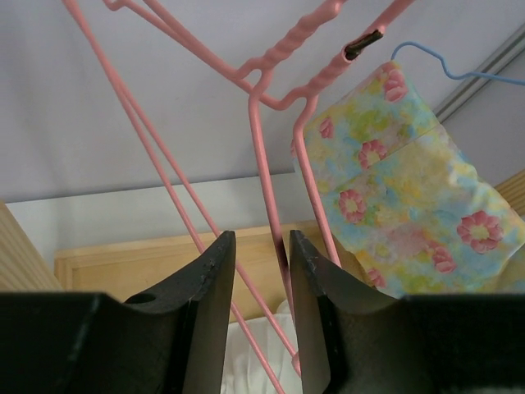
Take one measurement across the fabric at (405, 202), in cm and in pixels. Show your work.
Actual size ≈ 20.7 cm
Edges: (347, 250), (464, 156)
Apparent size = √((464 − 347)² + (250 − 156)²) = 150 px
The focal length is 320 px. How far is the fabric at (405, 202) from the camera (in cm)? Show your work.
Depth = focal length × actual size / apparent size = 320 × 20.7 / 150 = 44.2 cm
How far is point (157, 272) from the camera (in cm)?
52.6
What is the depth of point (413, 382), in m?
0.03
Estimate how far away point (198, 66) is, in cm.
40.7
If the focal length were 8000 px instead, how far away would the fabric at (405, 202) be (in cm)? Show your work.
Depth = focal length × actual size / apparent size = 8000 × 20.7 / 150 = 1104.0 cm
